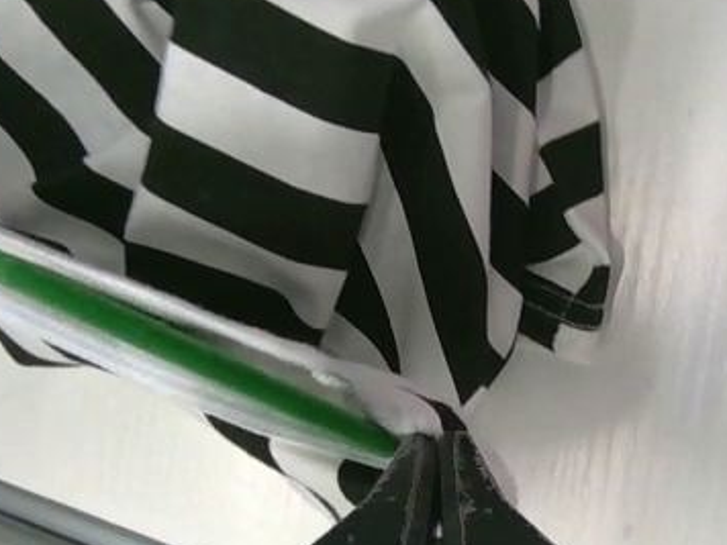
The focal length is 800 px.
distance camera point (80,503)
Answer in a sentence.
The distance between the lens and point (80,503) is 0.330m.
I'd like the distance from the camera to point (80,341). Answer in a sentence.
From where the picture was taken, point (80,341) is about 0.169m away.
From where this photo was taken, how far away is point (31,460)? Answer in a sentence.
The distance from the camera to point (31,460) is 0.341m.
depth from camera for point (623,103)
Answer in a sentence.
From the viewpoint of this photo, point (623,103) is 0.224m away.
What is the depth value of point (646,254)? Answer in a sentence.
The picture puts point (646,254) at a depth of 0.222m.
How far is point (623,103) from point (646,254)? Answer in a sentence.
A string stretched from point (623,103) to point (646,254) would measure 0.043m.
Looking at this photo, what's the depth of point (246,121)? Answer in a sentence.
The z-distance from the camera to point (246,121) is 0.201m.
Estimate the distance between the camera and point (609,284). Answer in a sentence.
Looking through the camera, point (609,284) is about 0.227m away.
